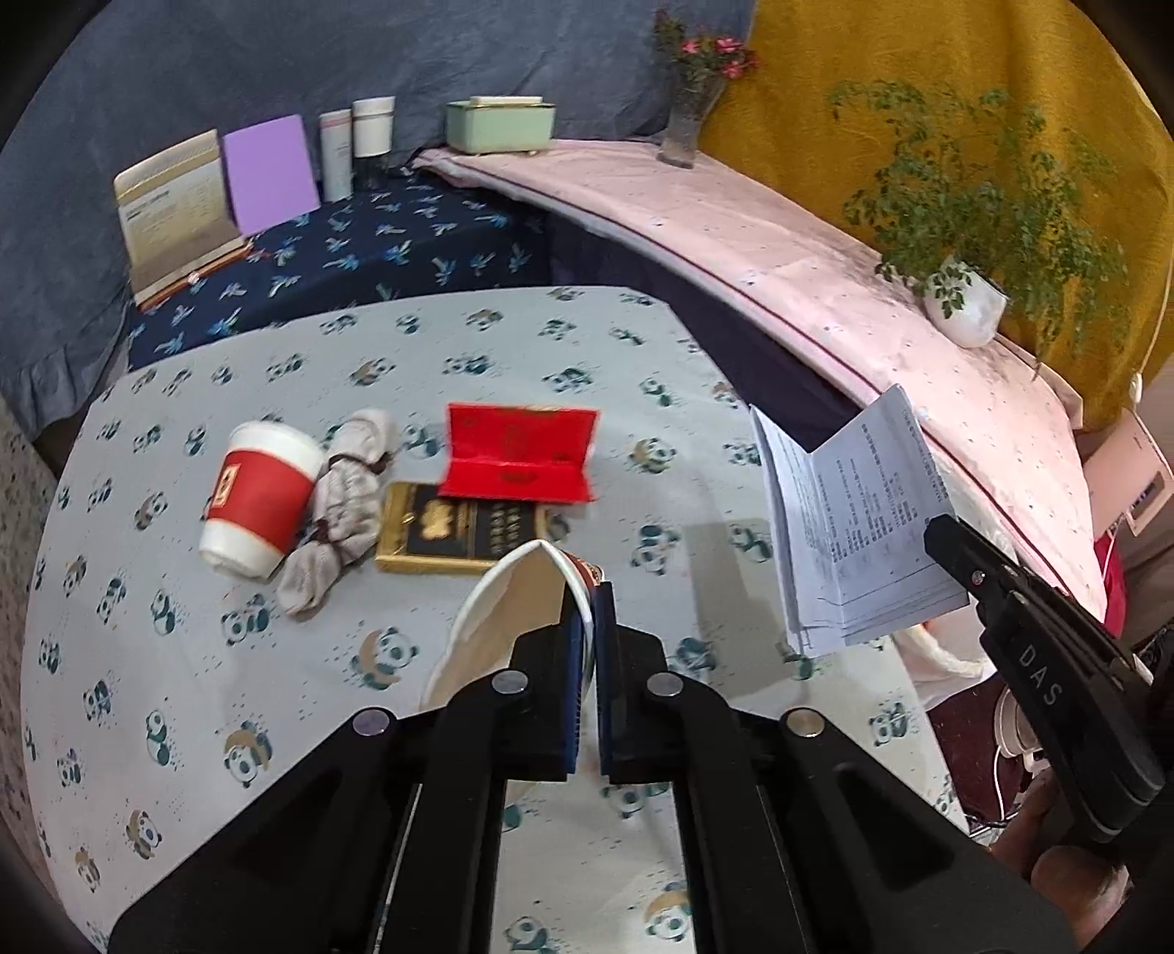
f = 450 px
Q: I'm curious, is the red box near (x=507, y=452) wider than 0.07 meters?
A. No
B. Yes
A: A. No
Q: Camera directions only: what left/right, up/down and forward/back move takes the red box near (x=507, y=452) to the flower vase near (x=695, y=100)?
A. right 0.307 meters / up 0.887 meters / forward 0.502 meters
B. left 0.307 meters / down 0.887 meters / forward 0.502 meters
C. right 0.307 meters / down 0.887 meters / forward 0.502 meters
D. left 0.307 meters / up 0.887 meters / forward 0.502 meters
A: A. right 0.307 meters / up 0.887 meters / forward 0.502 meters
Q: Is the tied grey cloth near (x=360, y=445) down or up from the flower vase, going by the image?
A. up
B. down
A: B. down
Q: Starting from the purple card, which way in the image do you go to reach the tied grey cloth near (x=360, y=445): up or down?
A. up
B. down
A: B. down
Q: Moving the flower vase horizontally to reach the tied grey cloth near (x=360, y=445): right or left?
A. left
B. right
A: A. left
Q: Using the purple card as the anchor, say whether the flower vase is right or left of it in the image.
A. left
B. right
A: B. right
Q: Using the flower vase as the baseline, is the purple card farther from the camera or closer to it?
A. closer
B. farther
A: A. closer
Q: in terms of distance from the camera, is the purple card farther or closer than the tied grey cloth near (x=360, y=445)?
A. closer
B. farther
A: B. farther
